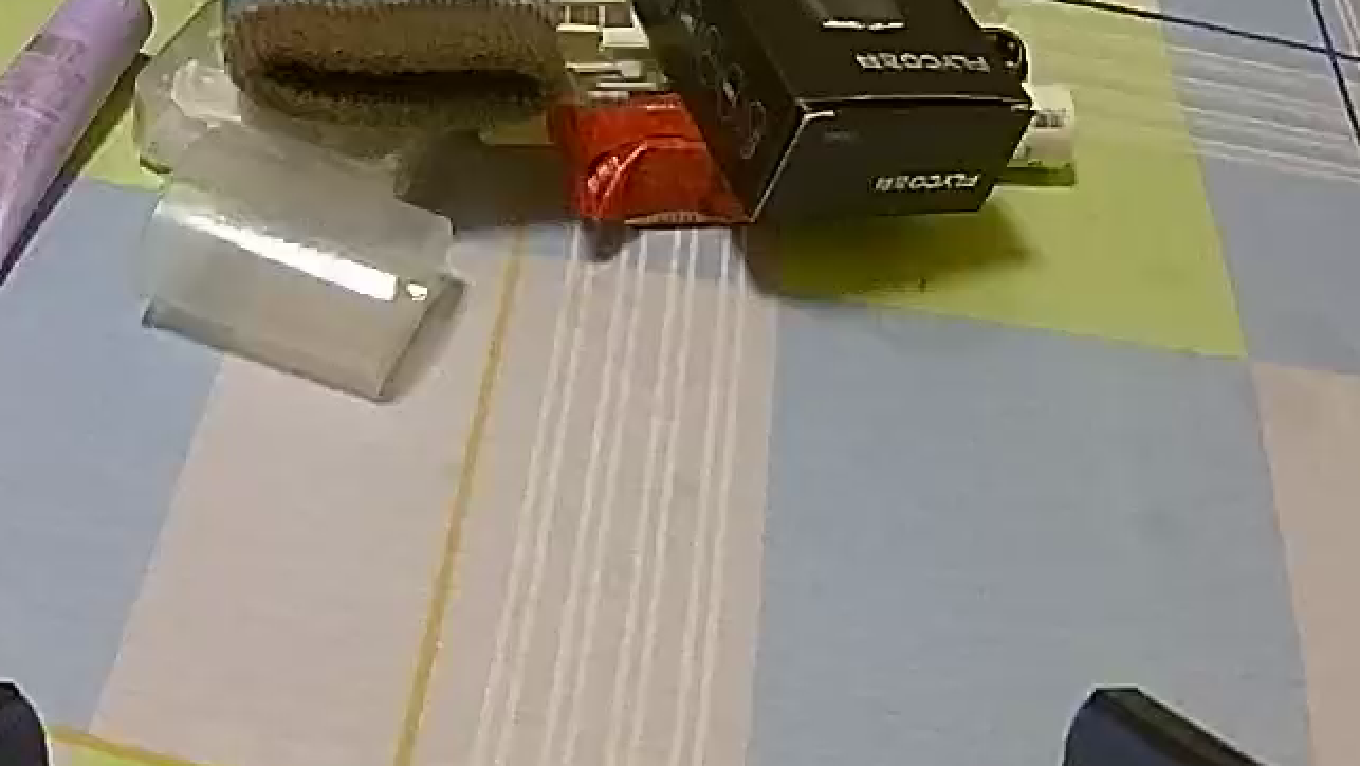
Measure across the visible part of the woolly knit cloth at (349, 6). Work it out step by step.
Actual size ~ 9.4 cm
Endpoints: (221, 6), (555, 6)
Apparent size = 555 - 221 = 334 px
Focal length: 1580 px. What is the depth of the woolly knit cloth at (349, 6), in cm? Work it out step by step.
Depth = focal length * actual size / apparent size = 1580 * 9.4 / 334 = 44.5 cm
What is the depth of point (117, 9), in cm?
47.0
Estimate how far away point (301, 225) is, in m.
0.44
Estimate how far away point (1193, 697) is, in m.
0.37
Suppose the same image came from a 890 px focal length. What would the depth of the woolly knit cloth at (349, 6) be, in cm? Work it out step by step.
Depth = focal length * actual size / apparent size = 890 * 9.4 / 334 = 25.0 cm
